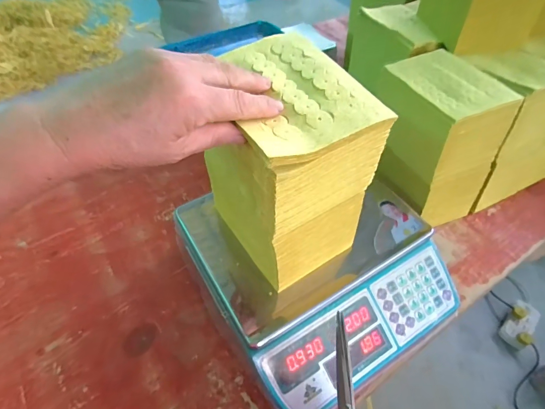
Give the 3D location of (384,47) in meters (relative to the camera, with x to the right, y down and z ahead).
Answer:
(0.203, -0.286, 0.603)

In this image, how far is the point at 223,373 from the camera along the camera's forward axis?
1.436ft

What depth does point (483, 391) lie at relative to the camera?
1.22 meters

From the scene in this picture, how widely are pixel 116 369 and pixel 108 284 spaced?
0.421ft

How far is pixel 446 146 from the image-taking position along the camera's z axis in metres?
0.46

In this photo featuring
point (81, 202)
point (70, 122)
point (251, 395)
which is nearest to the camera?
point (70, 122)

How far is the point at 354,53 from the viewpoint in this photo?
0.68m

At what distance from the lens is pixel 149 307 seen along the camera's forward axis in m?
0.49

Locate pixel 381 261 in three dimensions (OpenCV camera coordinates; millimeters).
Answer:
(144, 74, 437)

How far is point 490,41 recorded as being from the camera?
53.9 cm

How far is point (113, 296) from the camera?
50.1cm

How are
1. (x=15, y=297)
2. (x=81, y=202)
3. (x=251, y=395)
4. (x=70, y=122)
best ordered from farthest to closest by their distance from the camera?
(x=81, y=202), (x=15, y=297), (x=251, y=395), (x=70, y=122)

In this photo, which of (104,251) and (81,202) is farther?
(81,202)

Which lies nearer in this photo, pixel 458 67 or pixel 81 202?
pixel 458 67

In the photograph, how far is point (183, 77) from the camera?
8.45 inches

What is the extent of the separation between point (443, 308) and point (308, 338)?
7.88 inches

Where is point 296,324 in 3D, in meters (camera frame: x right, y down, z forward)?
(0.029, 0.144, 0.399)

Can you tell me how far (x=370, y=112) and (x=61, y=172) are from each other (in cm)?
22.6

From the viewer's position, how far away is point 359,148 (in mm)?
279

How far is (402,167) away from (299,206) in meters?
0.33

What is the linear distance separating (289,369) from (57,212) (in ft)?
1.60

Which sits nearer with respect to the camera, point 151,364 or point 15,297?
point 151,364
